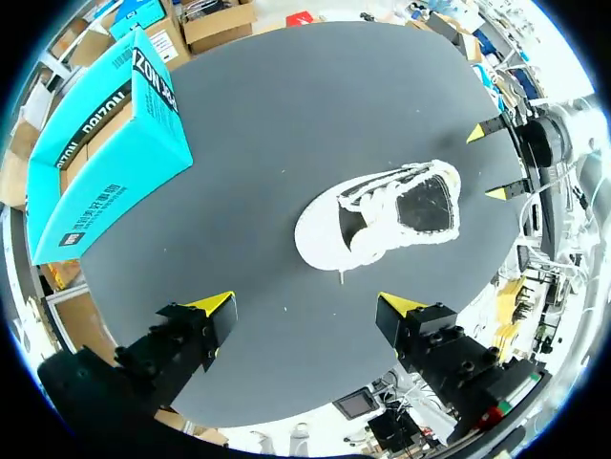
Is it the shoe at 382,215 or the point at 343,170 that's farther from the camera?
point at 343,170
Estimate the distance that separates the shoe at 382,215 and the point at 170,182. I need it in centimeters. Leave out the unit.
28.1
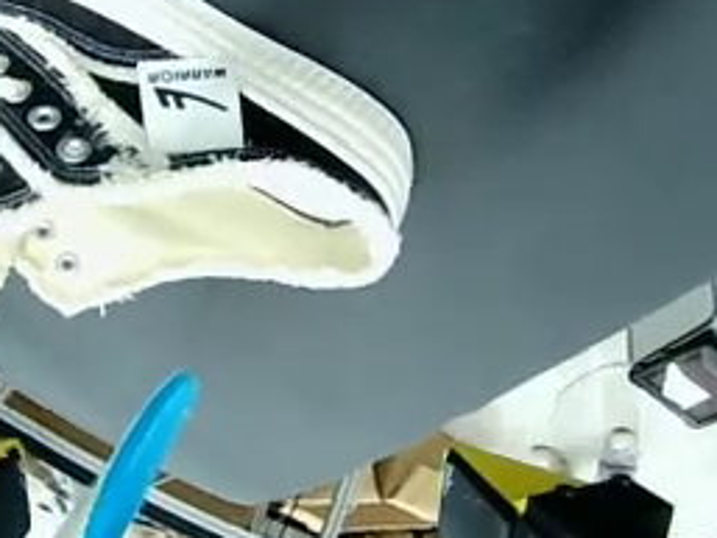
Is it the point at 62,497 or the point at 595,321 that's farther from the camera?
point at 62,497
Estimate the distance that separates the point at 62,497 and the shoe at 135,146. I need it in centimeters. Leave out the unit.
151.3
